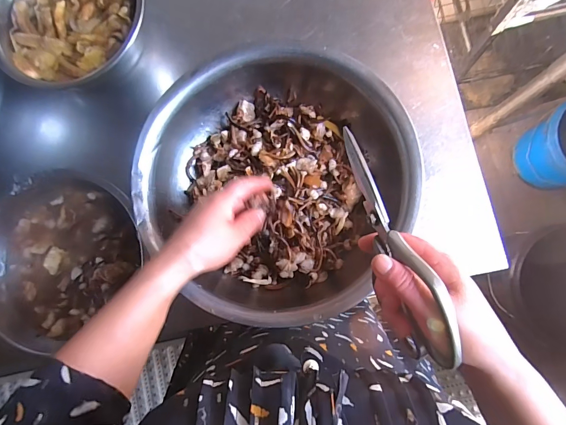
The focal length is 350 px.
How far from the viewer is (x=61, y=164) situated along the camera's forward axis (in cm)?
61.5

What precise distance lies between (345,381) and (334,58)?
36.6 centimetres

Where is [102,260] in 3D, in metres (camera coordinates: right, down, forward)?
(-0.250, 0.066, 0.481)

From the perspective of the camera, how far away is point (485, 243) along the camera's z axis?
497 millimetres

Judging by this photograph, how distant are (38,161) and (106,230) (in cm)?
23.3

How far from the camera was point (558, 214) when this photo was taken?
3.550 ft

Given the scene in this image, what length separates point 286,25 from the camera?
0.539m

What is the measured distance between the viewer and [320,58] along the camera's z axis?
0.427 meters

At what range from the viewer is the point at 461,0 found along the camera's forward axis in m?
0.999

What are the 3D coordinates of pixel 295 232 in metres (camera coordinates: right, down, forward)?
(0.017, 0.026, 0.448)

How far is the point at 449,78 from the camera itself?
503mm

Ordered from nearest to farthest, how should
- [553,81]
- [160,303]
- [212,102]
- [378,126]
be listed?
1. [160,303]
2. [378,126]
3. [212,102]
4. [553,81]

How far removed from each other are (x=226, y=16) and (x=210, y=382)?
0.555 meters

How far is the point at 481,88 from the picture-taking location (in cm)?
112.2

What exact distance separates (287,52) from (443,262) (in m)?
0.311

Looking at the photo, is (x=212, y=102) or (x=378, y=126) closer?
(x=378, y=126)

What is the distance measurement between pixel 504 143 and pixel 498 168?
0.092 metres

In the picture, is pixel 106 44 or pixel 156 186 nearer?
pixel 156 186

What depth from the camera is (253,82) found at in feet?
1.618

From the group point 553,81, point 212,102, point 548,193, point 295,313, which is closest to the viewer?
point 295,313

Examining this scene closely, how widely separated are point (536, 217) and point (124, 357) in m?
1.304

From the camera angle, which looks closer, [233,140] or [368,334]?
[368,334]

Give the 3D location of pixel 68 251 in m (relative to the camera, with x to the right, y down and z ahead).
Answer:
(-0.307, 0.056, 0.496)
